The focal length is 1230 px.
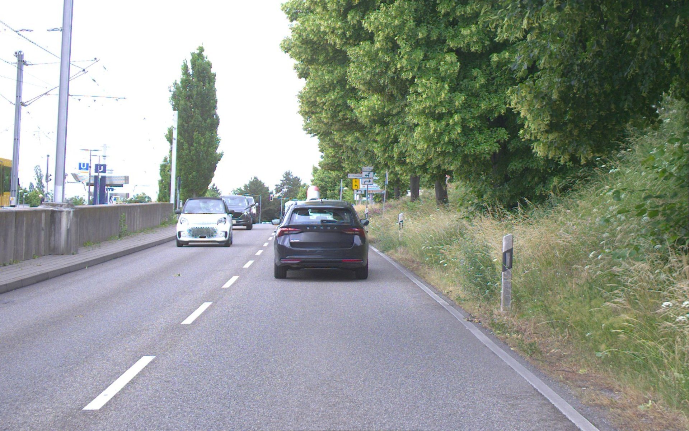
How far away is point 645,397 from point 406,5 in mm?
17322

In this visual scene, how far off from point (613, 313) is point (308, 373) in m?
3.31

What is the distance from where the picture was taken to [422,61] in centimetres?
2509

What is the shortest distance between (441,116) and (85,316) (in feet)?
37.8

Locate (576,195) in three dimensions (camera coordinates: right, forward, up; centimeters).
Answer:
(498, 2615, 33)

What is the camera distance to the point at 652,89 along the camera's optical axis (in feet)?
47.5

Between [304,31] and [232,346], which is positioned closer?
[232,346]

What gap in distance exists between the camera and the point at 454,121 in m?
25.1

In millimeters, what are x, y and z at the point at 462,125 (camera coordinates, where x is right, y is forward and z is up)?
(2433, 24881, 1716)

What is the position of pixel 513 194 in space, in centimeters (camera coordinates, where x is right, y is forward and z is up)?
(368, 2634, 35)

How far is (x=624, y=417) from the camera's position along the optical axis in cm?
870

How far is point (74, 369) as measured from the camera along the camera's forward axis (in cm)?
1098

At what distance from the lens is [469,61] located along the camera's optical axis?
85.9 ft

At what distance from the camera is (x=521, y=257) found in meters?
16.9

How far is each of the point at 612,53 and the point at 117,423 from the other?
343 inches

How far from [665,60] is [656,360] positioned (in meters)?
5.54

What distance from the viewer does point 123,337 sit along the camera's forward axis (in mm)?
13443

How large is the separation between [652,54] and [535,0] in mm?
2132

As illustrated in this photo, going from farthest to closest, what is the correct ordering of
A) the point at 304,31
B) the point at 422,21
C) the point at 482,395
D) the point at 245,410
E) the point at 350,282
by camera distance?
1. the point at 304,31
2. the point at 422,21
3. the point at 350,282
4. the point at 482,395
5. the point at 245,410

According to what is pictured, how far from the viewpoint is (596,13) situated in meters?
13.0

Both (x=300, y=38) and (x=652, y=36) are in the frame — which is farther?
(x=300, y=38)

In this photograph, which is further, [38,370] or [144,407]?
[38,370]

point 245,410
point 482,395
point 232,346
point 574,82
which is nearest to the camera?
point 245,410
